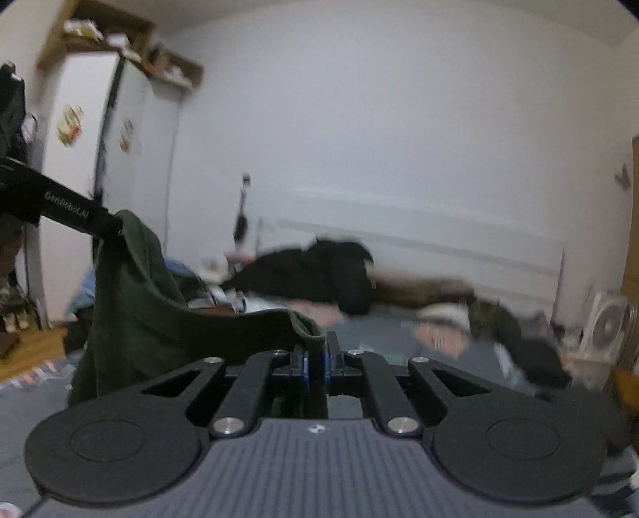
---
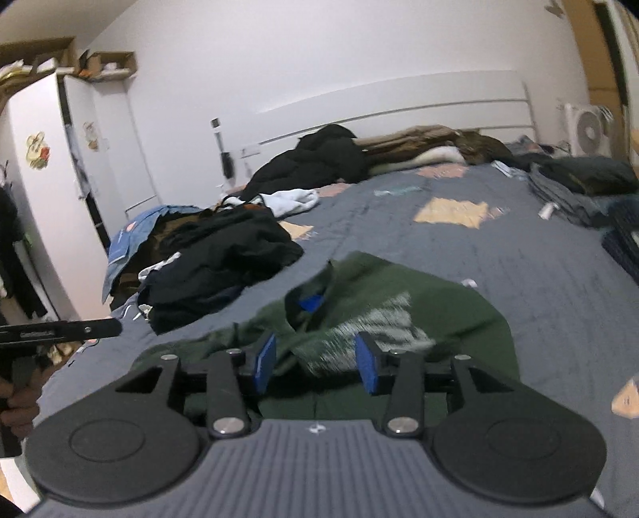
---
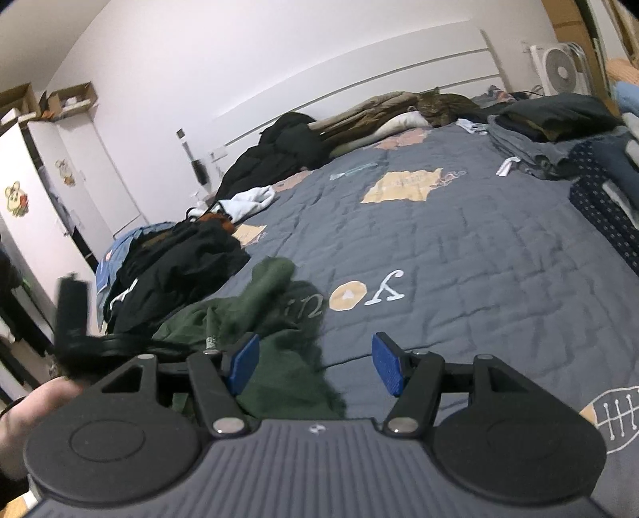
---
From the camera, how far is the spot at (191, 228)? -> About 0.72 m.
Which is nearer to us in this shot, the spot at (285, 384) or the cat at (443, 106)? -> The spot at (285, 384).
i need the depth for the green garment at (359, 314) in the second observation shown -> About 0.36 m.
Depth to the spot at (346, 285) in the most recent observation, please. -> About 0.45 m.
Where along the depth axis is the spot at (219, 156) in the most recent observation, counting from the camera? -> About 1.84 m.
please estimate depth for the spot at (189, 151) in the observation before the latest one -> About 2.00 m.
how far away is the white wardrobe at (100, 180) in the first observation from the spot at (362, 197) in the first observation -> About 1.64 m.
